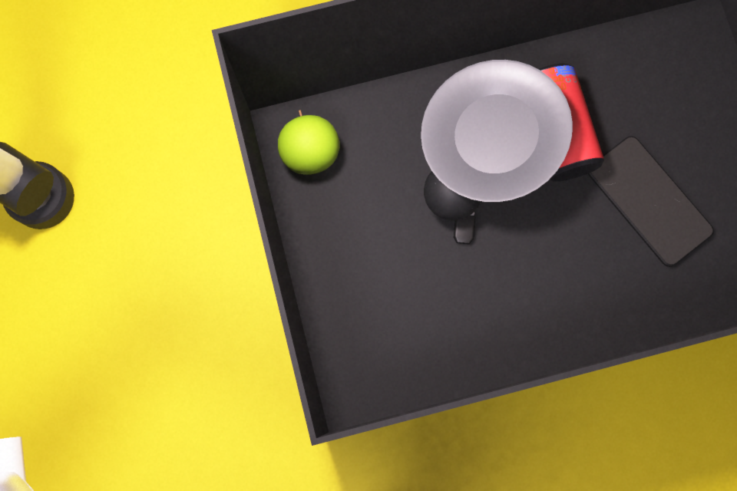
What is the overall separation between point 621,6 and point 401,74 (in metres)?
0.27

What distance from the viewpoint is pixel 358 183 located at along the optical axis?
102.5 centimetres

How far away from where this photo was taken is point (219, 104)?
1.05 metres

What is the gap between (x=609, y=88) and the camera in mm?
1045

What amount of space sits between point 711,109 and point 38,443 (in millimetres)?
871

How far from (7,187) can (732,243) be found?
80.3cm

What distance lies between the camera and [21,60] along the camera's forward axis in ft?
3.48

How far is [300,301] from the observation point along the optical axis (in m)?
1.00

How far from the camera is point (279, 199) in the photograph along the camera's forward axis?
102.2 cm

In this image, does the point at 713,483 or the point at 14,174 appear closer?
the point at 14,174

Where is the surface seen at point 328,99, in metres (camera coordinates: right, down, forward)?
(-0.047, -0.176, 1.045)

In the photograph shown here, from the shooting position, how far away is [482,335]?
0.99 metres

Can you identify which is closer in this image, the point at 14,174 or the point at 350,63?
the point at 14,174

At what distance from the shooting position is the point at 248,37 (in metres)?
0.85

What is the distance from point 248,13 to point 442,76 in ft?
0.82

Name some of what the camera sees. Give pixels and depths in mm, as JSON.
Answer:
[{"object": "plug", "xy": [464, 229], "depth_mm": 1003}, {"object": "phone", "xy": [651, 202], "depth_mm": 1010}]

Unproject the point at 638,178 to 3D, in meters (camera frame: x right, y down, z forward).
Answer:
(0.315, -0.078, 1.016)
